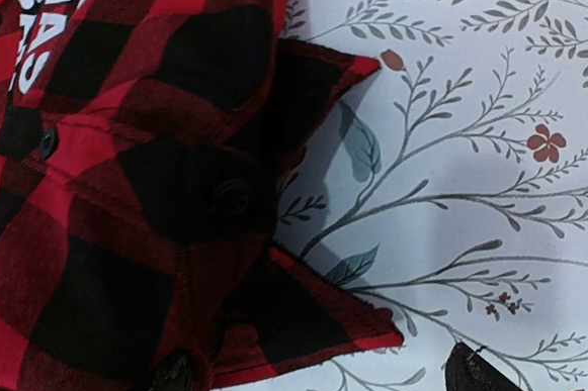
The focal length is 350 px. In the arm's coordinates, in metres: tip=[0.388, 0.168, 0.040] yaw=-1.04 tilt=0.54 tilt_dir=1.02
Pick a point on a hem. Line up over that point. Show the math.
Hem: pixel (323, 328)
Where the gripper would land: (335, 341)
Error right in the image ≈ -0.004 m
Error up in the image ≈ 0.005 m
Image right, in the arm's axes = (cos(yaw), sin(yaw)) = (cos(-1.04), sin(-1.04)) = (0.506, -0.862)
Image up, in the arm's axes = (-sin(yaw), cos(yaw)) = (0.862, 0.506)
Move = error right × image right + error up × image up = -0.004 × (0.506, -0.862) + 0.005 × (0.862, 0.506) = (0.002, 0.006) m
New position = tip + move = (0.388, 0.168) + (0.002, 0.006) = (0.390, 0.174) m
Length of the move = √(0.002² + 0.006²) = 0.006 m
Lined up already (within 0.02 m)? 0.006 < 0.02, so yes
